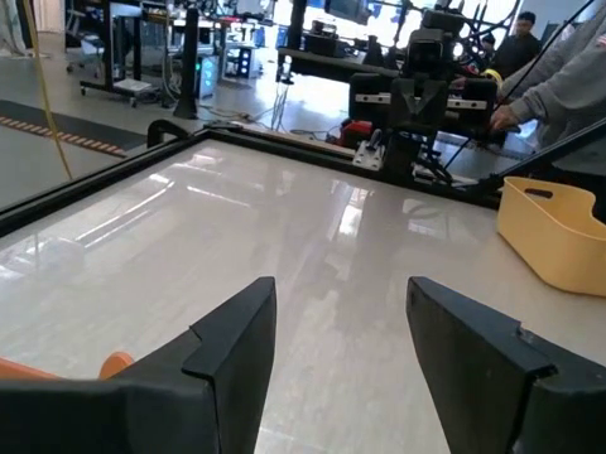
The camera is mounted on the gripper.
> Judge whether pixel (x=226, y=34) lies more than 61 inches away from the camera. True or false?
true
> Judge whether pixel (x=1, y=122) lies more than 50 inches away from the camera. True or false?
true
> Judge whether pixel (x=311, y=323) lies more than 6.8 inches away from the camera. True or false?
true
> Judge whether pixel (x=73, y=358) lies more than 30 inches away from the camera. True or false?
false
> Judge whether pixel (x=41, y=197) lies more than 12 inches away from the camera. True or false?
true
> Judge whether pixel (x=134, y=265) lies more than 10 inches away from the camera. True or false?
true
